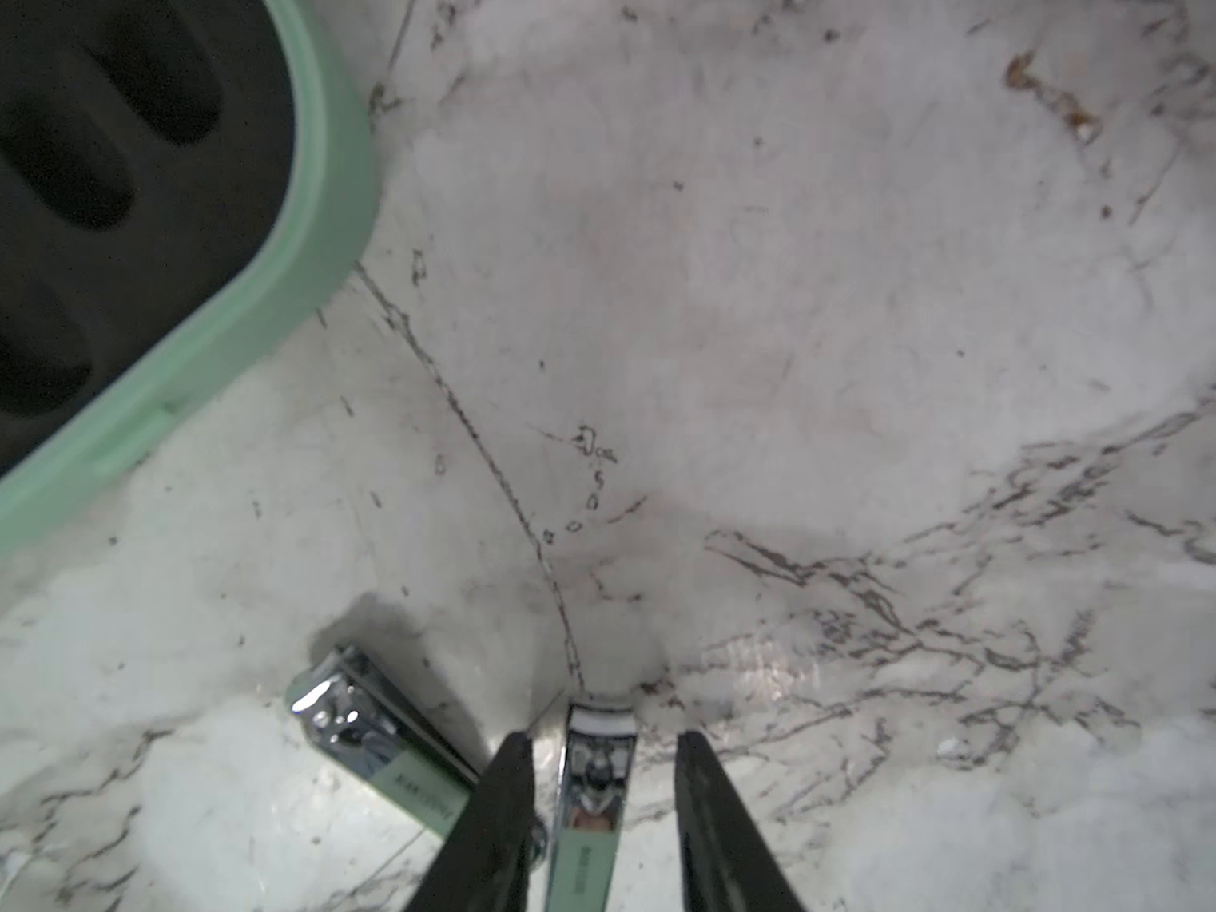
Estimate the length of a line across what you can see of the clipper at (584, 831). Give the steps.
Actual span ≈ 1.2 cm
Endpoints: (554, 828), (619, 836)
Apparent span = √((619 - 554)² + (836 - 828)²) = 65 px
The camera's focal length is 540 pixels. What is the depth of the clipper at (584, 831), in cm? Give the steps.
Distance from the camera = focal length × actual span / apparent span = 540 × 1.2 / 65 = 10.0 cm
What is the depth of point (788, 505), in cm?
9.9
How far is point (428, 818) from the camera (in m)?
0.10
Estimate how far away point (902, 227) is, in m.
0.09
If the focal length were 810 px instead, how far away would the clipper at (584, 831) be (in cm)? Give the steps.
Distance from the camera = focal length × actual span / apparent span = 810 × 1.2 / 65 = 15.0 cm
